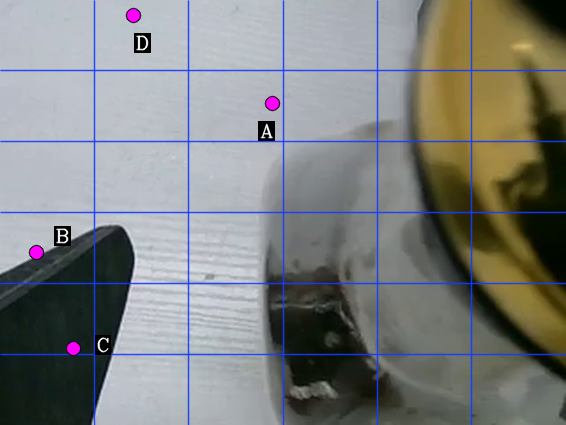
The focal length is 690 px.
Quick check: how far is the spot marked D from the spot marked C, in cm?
22.1 cm.
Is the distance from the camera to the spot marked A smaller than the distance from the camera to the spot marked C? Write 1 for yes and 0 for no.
0
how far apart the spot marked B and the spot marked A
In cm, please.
11.5 cm.
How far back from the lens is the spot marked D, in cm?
31.7 cm.
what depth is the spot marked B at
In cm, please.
29.0 cm.
